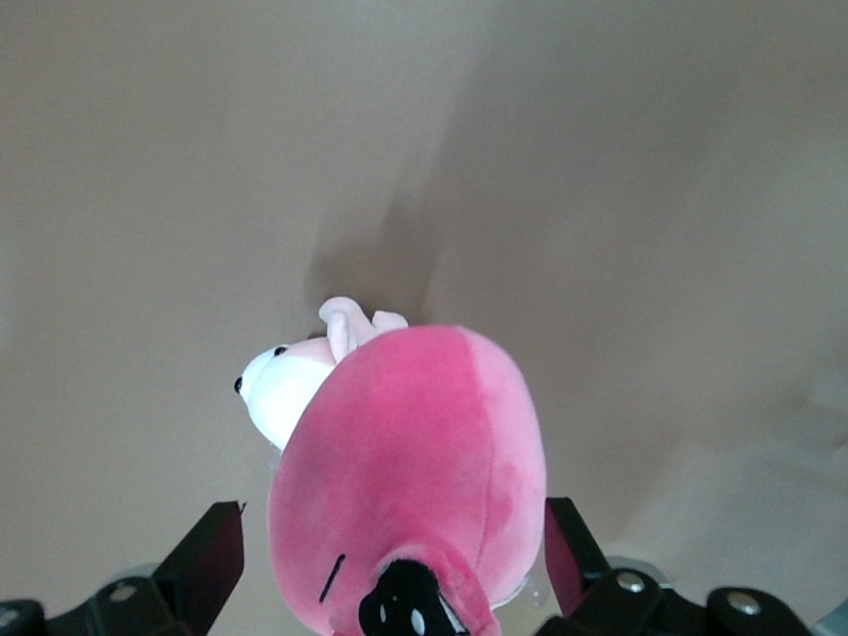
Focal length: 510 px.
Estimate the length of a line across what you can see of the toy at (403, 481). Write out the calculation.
Physical size ≈ 10.9 cm
Edges: (275, 474), (545, 489)
Apparent size = √((545 − 275)² + (489 − 474)²) = 270 px
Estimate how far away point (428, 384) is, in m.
0.20
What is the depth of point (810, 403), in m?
0.59
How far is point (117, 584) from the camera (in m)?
0.10
